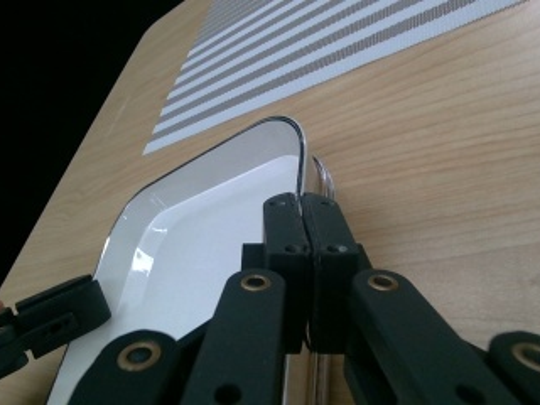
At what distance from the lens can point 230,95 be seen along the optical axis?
0.958 feet

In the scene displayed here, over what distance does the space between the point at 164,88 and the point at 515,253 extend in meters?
0.363

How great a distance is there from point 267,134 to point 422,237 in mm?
88

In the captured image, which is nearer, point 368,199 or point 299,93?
point 368,199

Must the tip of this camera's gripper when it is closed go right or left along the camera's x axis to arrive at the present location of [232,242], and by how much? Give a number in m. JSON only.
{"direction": "left", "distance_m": 0.027}

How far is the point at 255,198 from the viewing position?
189 mm

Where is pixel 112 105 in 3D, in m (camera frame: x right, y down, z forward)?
(-0.209, -0.128, 0.481)

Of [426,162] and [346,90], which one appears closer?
[426,162]

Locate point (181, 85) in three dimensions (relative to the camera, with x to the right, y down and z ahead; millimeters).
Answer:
(-89, -118, 368)

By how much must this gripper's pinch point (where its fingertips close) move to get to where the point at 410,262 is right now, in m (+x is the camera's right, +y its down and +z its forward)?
(0.044, 0.016, 0.023)

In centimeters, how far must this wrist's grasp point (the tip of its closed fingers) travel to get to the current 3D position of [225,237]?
8.5

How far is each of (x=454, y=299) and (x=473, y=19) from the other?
0.141 metres

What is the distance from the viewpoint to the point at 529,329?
0.343ft

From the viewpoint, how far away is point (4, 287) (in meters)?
0.370

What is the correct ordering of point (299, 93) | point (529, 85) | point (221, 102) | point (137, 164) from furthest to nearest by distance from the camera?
point (137, 164) > point (221, 102) > point (299, 93) > point (529, 85)

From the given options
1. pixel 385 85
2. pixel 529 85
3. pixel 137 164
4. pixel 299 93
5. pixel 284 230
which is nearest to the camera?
pixel 284 230

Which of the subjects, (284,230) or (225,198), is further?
(225,198)

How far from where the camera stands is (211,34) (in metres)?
0.392

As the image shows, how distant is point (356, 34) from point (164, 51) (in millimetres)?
314

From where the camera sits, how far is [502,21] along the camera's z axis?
0.552 feet

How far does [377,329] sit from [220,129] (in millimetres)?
230

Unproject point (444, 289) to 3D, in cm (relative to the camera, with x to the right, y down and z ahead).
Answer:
(5.9, 2.9, 12.3)

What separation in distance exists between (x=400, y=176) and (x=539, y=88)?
0.060 meters

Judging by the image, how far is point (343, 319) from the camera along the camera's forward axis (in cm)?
7.8

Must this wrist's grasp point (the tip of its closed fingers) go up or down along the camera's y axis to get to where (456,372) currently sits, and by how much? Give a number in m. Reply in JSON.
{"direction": "down", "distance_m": 0.017}

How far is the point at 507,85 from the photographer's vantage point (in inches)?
5.89

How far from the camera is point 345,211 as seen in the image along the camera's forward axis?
0.541ft
